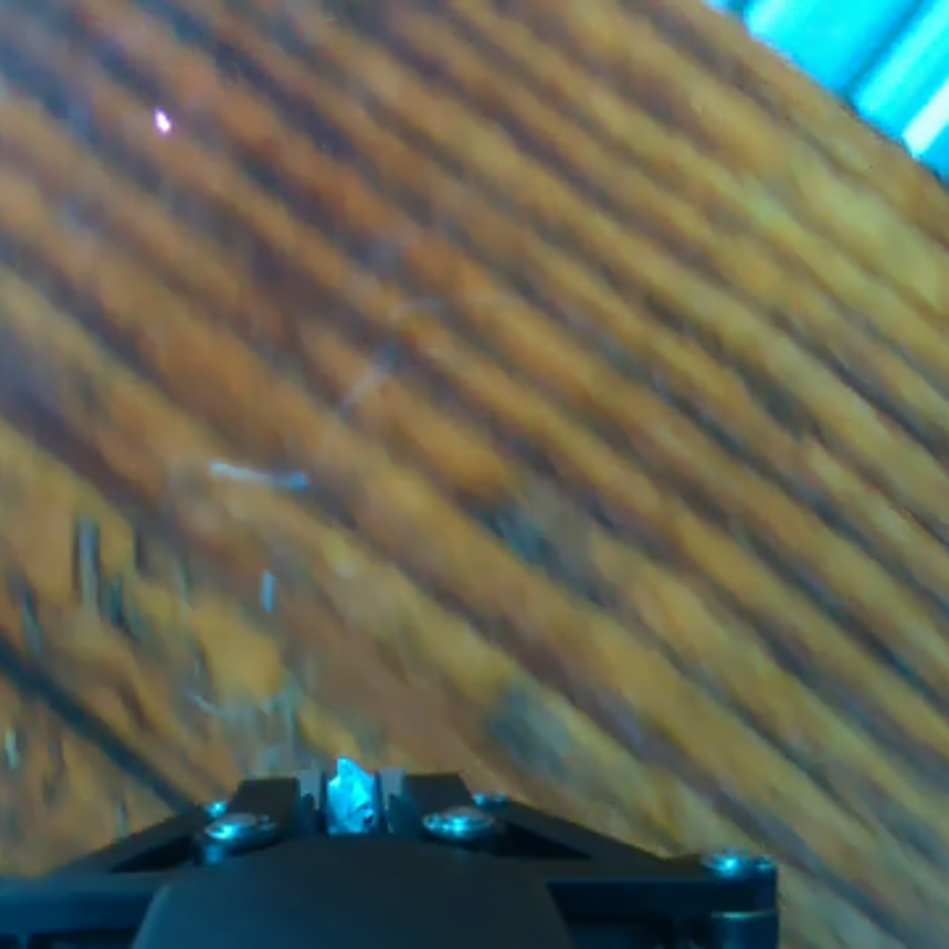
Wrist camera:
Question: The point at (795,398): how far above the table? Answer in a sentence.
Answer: It's 0.0 in up.

